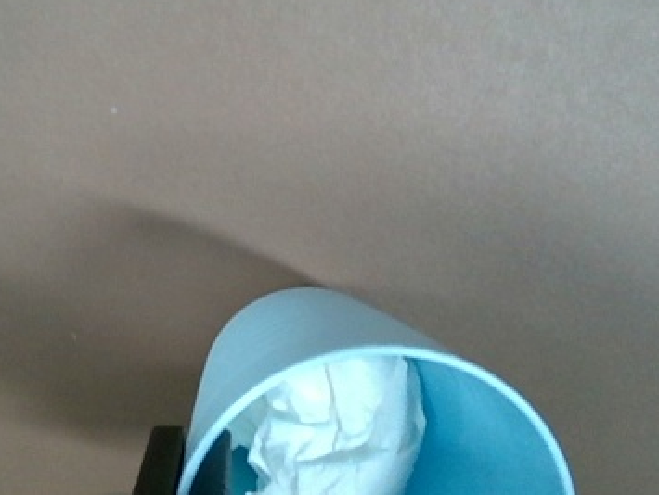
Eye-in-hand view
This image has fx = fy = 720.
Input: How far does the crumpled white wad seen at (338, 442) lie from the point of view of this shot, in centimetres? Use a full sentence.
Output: Seen from the camera, the crumpled white wad seen at (338, 442) lies at a depth of 19.1 cm.
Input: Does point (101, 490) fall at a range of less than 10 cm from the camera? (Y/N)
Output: N
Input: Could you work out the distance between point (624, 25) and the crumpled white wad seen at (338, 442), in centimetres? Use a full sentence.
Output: The crumpled white wad seen at (338, 442) lies at a distance from point (624, 25) of about 14.2 cm.
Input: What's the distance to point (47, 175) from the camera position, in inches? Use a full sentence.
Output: The estimated depth of point (47, 175) from the camera is 7.5 in.
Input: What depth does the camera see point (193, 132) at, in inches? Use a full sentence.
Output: From where the picture was taken, point (193, 132) is about 7.7 in away.
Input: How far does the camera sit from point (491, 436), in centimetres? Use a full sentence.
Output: In camera coordinates, point (491, 436) has a depth of 17.5 cm.
